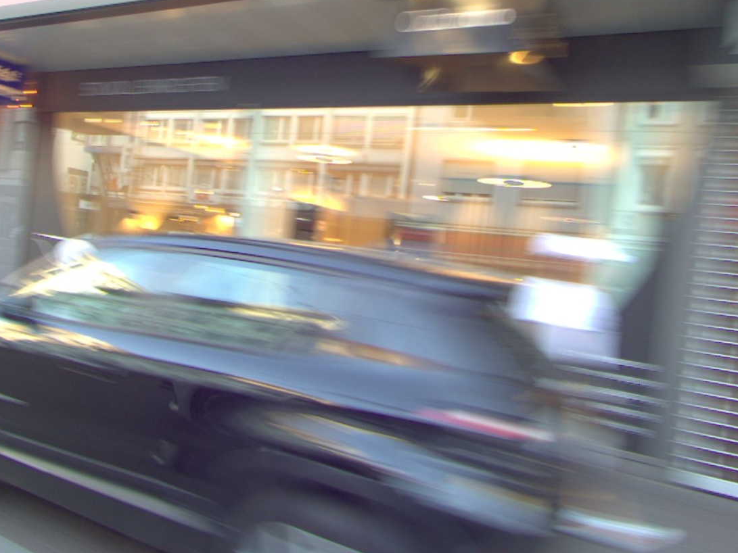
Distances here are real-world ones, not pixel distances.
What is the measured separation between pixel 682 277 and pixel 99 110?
7.03 m

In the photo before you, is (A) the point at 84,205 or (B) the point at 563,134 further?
(A) the point at 84,205

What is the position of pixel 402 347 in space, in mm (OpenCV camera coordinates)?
(111, 236, 2340)

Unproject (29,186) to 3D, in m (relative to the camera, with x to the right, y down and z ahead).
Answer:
(-4.84, -1.24, 9.11)

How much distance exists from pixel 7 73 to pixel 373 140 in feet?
16.1

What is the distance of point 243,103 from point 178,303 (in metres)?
5.20

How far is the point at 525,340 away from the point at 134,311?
5.19 feet

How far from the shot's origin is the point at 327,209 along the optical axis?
56.4 feet

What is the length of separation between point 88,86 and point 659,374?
749cm

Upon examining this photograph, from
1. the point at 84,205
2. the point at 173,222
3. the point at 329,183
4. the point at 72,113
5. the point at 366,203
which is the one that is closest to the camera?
the point at 72,113

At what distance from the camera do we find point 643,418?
18.1 ft

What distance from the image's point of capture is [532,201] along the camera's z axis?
36.9 ft

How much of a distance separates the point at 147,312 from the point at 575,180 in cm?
914

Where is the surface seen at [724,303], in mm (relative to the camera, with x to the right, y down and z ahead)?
(2719, 198, 5410)

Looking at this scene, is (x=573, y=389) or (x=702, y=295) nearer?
(x=573, y=389)

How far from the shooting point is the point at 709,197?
5.38 metres

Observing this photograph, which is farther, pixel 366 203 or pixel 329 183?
pixel 366 203

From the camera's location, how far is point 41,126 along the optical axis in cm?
895

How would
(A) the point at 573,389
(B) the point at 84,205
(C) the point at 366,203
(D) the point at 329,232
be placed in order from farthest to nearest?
(C) the point at 366,203 > (D) the point at 329,232 > (B) the point at 84,205 > (A) the point at 573,389

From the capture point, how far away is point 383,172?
1200 centimetres

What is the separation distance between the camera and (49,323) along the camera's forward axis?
2.84 metres

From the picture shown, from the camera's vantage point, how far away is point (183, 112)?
7918mm

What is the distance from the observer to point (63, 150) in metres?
9.63
